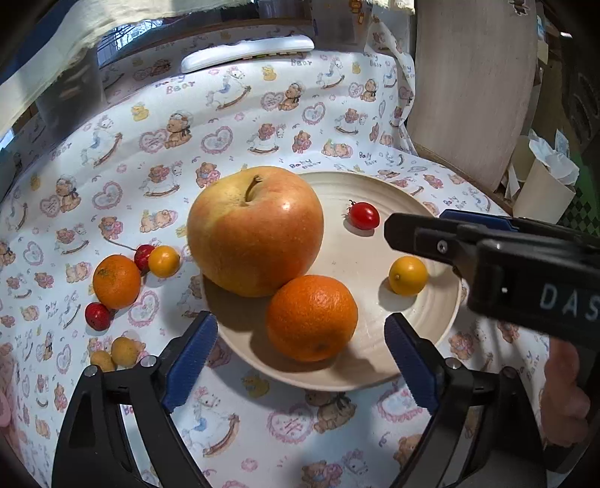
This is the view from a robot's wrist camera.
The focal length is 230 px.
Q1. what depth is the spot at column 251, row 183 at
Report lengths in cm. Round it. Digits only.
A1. 13

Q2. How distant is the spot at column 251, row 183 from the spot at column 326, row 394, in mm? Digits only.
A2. 137

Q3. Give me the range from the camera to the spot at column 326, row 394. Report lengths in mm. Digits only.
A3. 122

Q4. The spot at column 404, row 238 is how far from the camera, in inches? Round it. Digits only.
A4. 4

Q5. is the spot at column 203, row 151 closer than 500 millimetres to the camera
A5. Yes.

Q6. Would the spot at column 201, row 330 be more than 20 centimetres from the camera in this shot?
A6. No.

